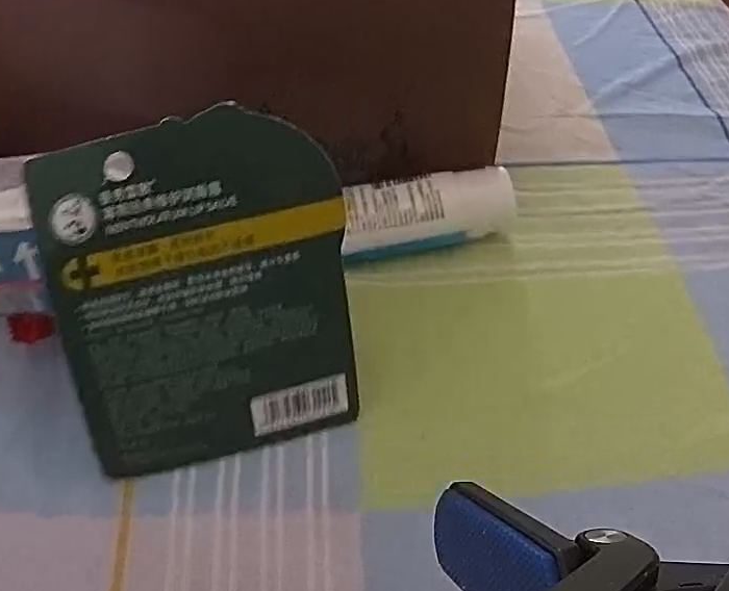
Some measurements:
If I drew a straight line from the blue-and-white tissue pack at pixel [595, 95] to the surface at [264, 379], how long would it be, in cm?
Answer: no blue-and-white tissue pack visible
Give the depth of the surface at [58, 62] relative to the camera. Answer in cm.
Answer: 27.3 cm
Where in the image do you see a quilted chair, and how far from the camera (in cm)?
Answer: quilted chair not found
Locate the checked tablecloth with one point.
Answer: [655, 332]
Tell me which of the white tube at pixel [426, 212] and the surface at [68, 576] sits nearer to the lens.
Answer: the surface at [68, 576]
Find an upright green blister card. Give the pixel, then the depth in cm.
Answer: [202, 285], 22.8 cm
Compute the depth of the surface at [637, 378] in camera coordinates. Answer in cm.
Answer: 28.0 cm
